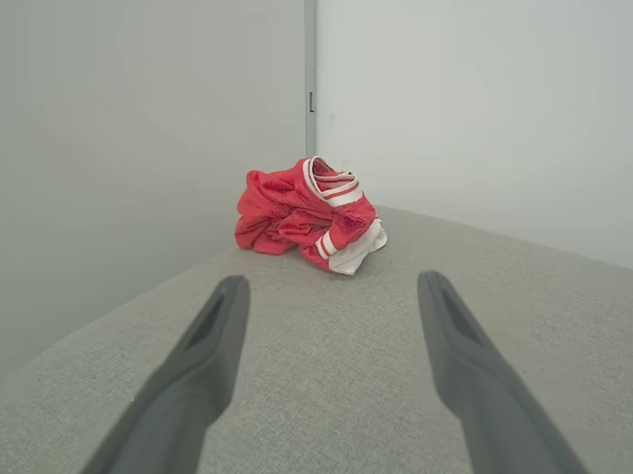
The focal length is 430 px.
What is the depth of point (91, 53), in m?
0.473
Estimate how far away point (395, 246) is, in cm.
48.7
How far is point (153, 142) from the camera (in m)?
0.576
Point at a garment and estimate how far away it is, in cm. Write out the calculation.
Location: (304, 207)
Opposite edges: (303, 255), (327, 164)
Apparent span = √((327 - 303)² + (255 - 164)²) = 94 px
True span ≈ 10.0 cm
Depth = focal length · true span / apparent span = 430 · 10.0 / 94 = 45.7 cm
